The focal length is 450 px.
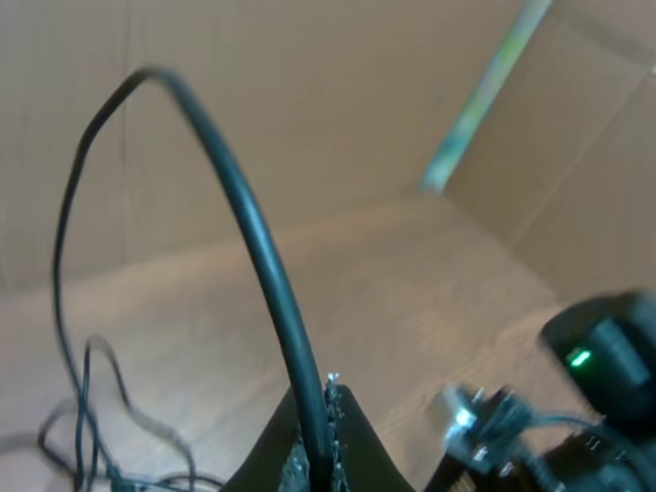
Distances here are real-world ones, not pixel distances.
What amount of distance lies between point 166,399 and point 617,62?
2.884ft

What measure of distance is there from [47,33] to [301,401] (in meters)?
0.470

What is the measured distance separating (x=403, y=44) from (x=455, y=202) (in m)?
0.468

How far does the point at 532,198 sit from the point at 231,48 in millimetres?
685

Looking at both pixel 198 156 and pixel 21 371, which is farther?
pixel 198 156

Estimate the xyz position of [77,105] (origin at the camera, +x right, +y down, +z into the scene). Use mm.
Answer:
(-265, -148, 464)

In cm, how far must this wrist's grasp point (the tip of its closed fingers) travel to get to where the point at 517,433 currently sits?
21.8

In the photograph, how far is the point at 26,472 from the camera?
433mm

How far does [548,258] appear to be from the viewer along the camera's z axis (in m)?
0.924

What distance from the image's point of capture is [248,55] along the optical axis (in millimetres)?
545

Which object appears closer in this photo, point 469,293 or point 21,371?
point 21,371

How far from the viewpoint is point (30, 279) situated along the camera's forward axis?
575mm

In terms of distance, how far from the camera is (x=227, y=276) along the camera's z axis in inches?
27.15

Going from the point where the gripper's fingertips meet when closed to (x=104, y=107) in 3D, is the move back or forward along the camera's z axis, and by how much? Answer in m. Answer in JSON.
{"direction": "forward", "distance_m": 0.356}

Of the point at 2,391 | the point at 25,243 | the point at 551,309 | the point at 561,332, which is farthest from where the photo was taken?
the point at 551,309

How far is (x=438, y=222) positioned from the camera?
985 millimetres

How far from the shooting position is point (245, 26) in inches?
20.28

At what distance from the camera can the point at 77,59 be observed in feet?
1.422

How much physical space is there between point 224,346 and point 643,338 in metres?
0.478

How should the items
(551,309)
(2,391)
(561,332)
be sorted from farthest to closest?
(551,309)
(2,391)
(561,332)

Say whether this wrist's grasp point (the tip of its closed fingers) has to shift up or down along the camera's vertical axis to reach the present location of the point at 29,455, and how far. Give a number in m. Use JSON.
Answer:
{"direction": "down", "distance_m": 0.179}

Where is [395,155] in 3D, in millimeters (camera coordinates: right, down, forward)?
(138, -185, 907)

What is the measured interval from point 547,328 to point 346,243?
0.547 meters

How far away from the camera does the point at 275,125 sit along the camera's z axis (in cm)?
65.2

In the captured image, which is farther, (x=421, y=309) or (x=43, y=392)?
(x=421, y=309)

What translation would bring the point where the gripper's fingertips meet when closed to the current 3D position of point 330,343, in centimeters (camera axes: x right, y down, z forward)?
(0.4, 11.1, 56.3)

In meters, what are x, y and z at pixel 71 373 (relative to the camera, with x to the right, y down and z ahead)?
(-0.299, 0.149, 0.513)
